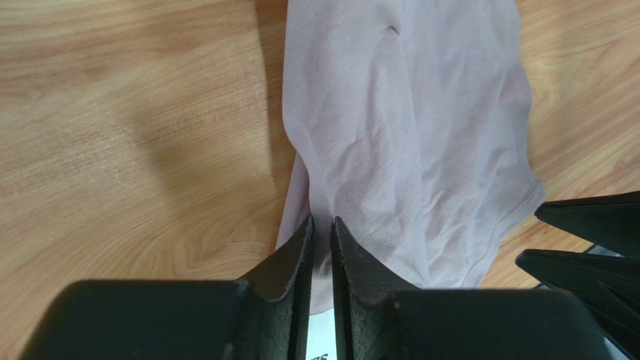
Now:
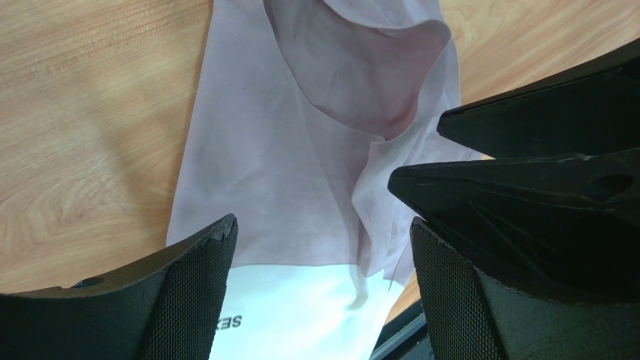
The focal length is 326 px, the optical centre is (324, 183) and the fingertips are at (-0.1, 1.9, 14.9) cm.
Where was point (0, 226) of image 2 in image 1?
[150, 258]
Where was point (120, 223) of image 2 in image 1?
[246, 259]
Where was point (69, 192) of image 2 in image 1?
[210, 230]
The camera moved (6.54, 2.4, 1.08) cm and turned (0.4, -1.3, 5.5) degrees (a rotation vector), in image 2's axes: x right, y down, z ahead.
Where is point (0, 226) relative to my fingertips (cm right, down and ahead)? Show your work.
In image 1: (150, 258)
Lens distortion: small
Corrected for the turn = (150, 258) rotated by (-0.4, 1.3, -5.5) degrees = (167, 275)
Disparity in x = 167 - 0 = 167 px
Pixels from centre = 167 - 324 = -157 px
Depth = (focal length * move right - pixels from centre * move ahead) / disparity = (326 * 6.54 - (-157) * 1.08) / 167 = (2132.04 - (-169.56)) / 167 = 2301.6 / 167 = 13.8 cm
Right of the camera: about -13.9 cm
Down from the camera: about 1.8 cm
Offset = (right, down, depth) - fingertips = (-13.9, 1.8, 13.8) - (-0.1, 1.9, 14.9) = (-13.8, -0.1, -1.1) cm
Between the fingers? no
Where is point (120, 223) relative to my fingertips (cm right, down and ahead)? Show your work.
In image 1: (246, 259)
Lens distortion: small
Corrected for the turn = (246, 259) rotated by (-0.4, 1.3, -5.5) degrees = (261, 268)
Disparity in x = 261 - 120 = 141 px
Pixels from centre = 261 - 324 = -63 px
Depth = (focal length * move right - pixels from centre * move ahead) / disparity = (326 * 6.54 - (-63) * 1.08) / 141 = (2132.04 - (-68.04)) / 141 = 2200.08 / 141 = 15.6 cm
Right of the camera = (x - centre x) * depth / focal length = (120 - 324) * 15.6 / 326 = -9.8 cm
Down from the camera = (y - centre y) * depth / focal length = (223 - 183) * 15.6 / 326 = 1.9 cm
Offset = (right, down, depth) - fingertips = (-9.8, 1.9, 15.6) - (-0.1, 1.9, 14.9) = (-9.7, 0.0, 0.7) cm
Between the fingers? no
